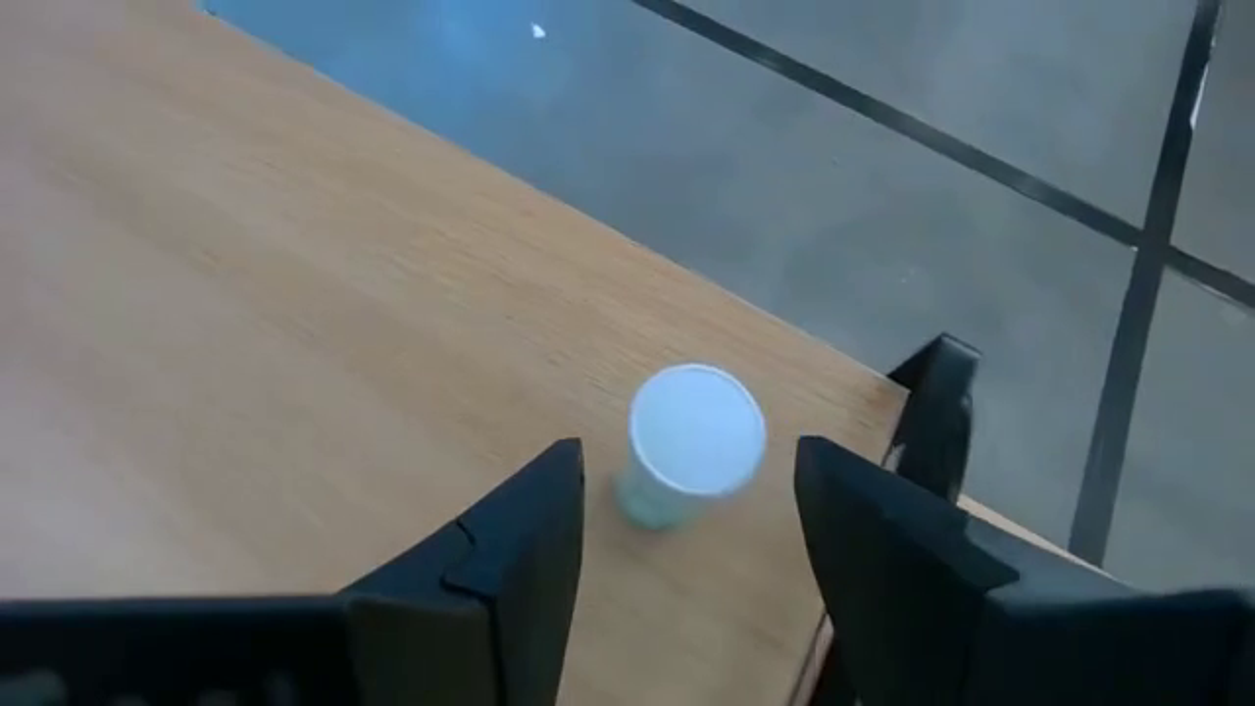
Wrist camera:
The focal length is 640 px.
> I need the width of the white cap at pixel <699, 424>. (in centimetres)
2.6 cm.
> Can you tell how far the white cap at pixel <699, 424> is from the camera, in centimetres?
12.3 cm.
